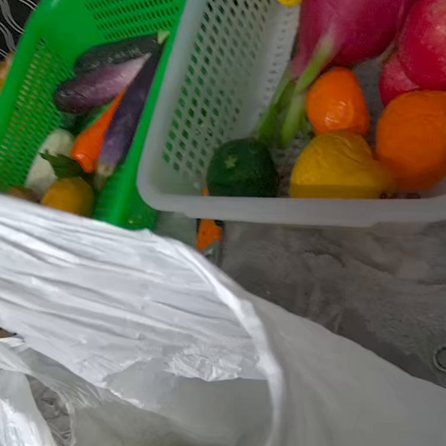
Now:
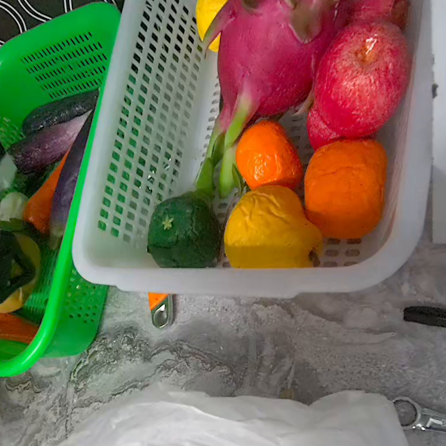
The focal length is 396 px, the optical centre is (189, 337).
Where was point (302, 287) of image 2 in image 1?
[375, 216]
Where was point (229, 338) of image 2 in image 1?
[276, 283]
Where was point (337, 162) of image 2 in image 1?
[416, 109]
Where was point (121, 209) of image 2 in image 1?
[184, 145]
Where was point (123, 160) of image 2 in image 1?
[190, 96]
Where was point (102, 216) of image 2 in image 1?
[167, 146]
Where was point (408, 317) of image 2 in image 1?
out of view
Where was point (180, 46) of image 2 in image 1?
out of view
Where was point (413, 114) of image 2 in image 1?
out of view
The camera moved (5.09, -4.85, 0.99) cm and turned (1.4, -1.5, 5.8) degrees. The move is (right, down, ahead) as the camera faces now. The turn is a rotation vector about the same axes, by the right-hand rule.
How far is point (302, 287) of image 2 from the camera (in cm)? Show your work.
Match in image 1: (375, 216)
Lens distortion: small, but non-square pixels can throw off triangulation
Depth: about 23.0 cm
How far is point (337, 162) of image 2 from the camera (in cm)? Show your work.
Match in image 1: (416, 109)
Lens distortion: small, but non-square pixels can throw off triangulation
Depth: about 26.7 cm
